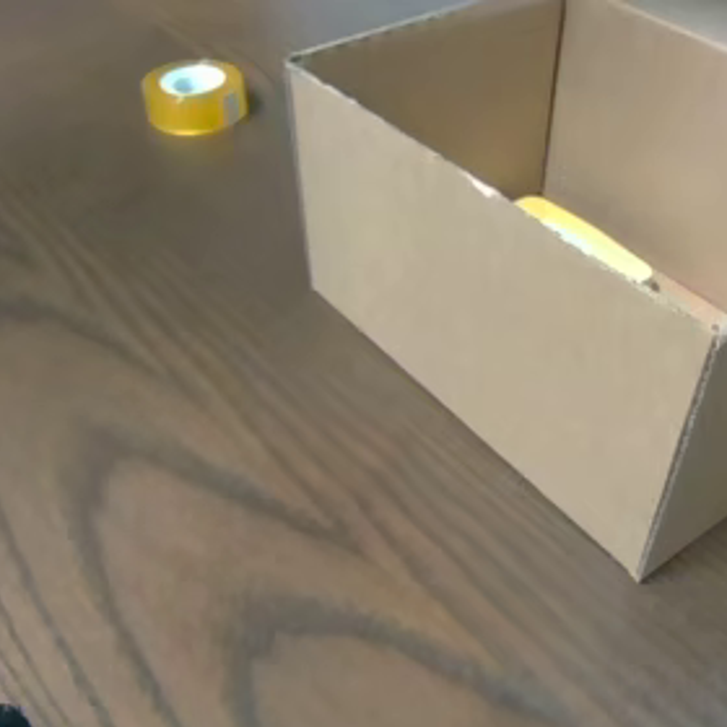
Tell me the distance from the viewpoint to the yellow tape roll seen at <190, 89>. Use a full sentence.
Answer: The yellow tape roll seen at <190, 89> appears at a camera distance of 0.453 meters.
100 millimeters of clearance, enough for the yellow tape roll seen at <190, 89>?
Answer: Yep.
